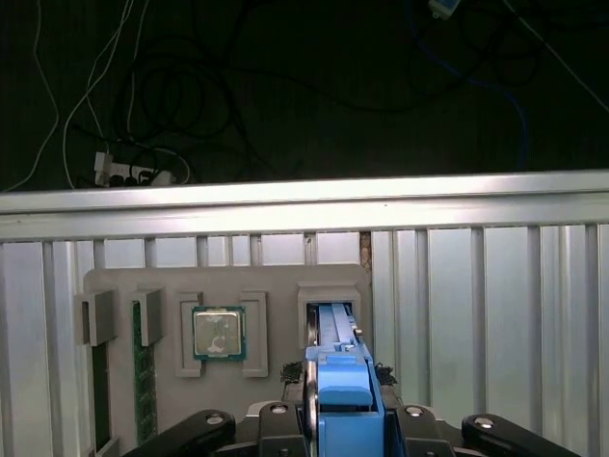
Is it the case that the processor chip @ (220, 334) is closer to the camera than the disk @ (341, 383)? No
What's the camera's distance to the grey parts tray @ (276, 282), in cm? The depth of the grey parts tray @ (276, 282) is 27.0 centimeters.
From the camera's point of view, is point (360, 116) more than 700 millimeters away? Yes
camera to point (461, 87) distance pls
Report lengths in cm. The z-distance from the camera to point (461, 87) is 107.8 centimeters.
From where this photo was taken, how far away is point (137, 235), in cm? From the viewpoint of this photo, point (137, 235) is 28.2 centimeters away.
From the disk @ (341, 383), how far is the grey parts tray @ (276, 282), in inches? Between the disk @ (341, 383) and the grey parts tray @ (276, 282), the distance is 6.1 inches.
